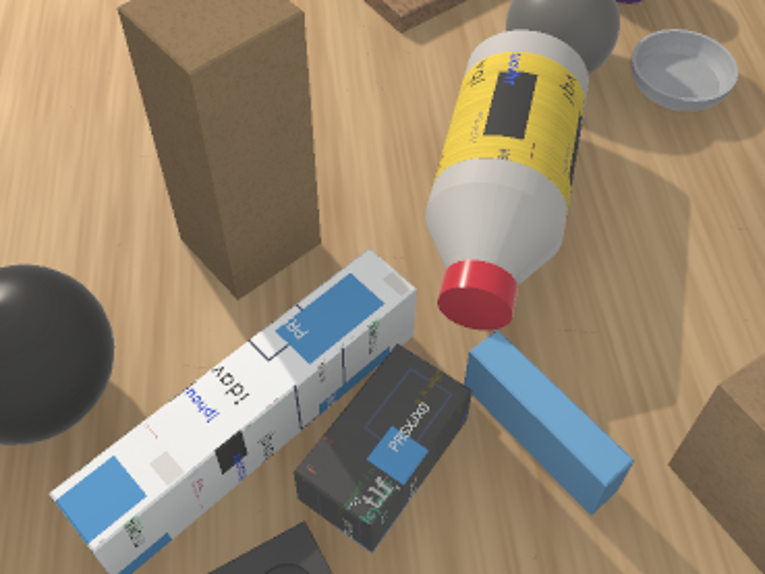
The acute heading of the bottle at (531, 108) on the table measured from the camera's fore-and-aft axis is 13 deg.
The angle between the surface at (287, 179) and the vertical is 0 deg.
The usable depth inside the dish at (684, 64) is 1 cm.
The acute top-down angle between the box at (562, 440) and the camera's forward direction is 41 deg.
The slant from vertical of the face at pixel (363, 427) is 90 deg.
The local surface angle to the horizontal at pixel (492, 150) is 13 deg.
